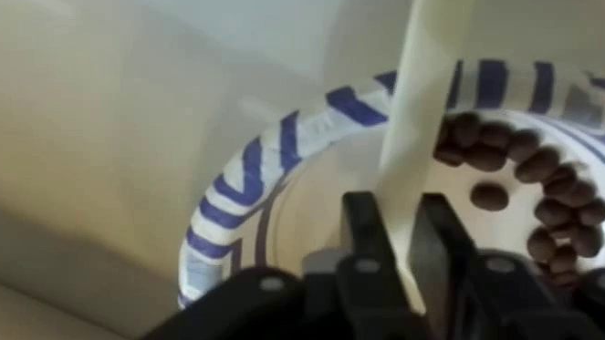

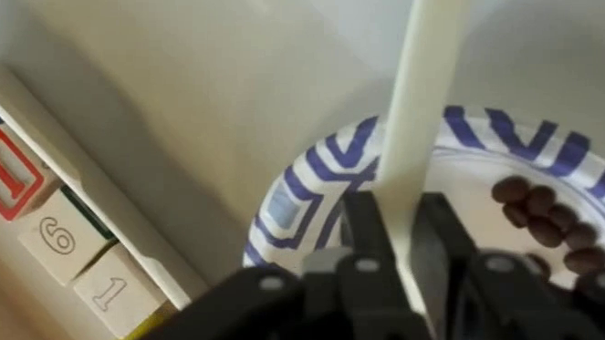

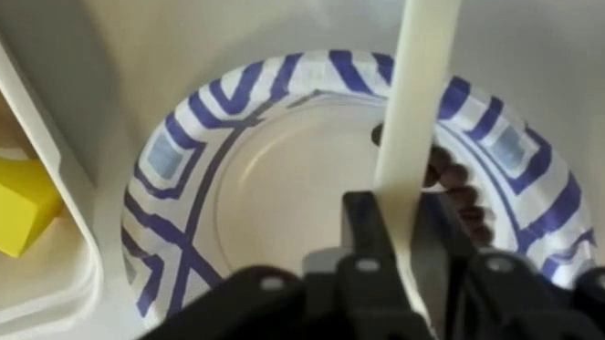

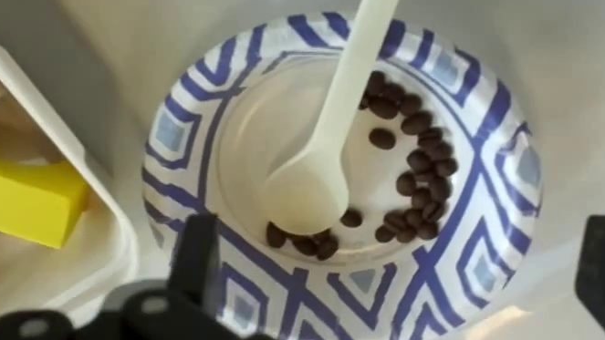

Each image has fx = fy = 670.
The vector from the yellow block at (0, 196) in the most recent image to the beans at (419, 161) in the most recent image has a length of 0.171 meters.
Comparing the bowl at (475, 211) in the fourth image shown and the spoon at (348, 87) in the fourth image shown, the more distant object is the bowl.
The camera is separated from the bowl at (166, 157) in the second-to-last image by 0.203 meters.
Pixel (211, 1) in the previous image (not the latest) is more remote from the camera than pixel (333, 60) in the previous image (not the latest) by 0.039 meters.
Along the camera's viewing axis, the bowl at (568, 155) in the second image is 0.176 meters out.
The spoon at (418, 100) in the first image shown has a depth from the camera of 0.149 meters.
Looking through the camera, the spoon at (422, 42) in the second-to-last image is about 0.158 meters away.
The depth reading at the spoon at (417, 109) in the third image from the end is 0.156 meters.
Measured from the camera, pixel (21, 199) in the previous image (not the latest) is 0.226 meters away.
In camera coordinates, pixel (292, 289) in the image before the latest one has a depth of 0.118 meters.
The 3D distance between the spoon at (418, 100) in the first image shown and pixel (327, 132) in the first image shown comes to 0.027 meters.
